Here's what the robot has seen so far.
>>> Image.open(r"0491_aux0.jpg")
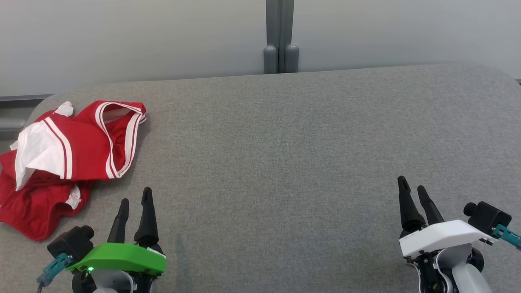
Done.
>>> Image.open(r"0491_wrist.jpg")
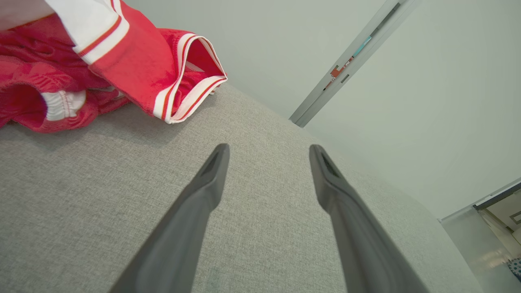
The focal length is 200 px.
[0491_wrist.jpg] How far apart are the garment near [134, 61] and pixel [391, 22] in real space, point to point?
approximately 701 millimeters

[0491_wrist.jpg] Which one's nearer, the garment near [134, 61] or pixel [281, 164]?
the garment near [134, 61]

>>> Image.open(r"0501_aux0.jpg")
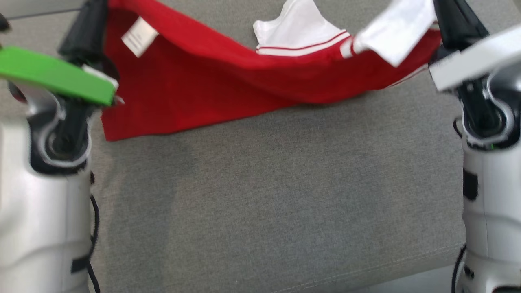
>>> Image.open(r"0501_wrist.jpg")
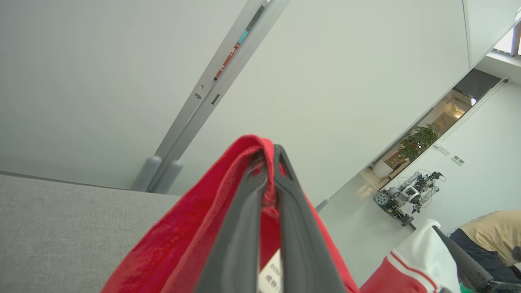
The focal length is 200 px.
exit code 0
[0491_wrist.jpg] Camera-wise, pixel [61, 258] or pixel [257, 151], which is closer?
pixel [61, 258]

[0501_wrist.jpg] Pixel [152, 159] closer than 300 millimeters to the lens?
nope

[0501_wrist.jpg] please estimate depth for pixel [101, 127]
approximately 479 millimeters

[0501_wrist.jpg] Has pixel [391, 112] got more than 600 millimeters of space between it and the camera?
yep

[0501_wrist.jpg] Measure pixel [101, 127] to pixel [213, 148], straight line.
approximately 302 millimeters

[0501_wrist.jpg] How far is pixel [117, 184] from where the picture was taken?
approximately 598 millimeters

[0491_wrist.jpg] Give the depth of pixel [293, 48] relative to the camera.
approximately 642 millimeters

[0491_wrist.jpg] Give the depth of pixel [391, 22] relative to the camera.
approximately 576 millimeters

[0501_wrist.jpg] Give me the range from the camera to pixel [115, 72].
approximately 421 millimeters

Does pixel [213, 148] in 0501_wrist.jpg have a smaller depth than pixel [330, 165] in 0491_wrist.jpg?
nope

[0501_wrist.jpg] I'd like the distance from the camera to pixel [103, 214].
approximately 265 millimeters

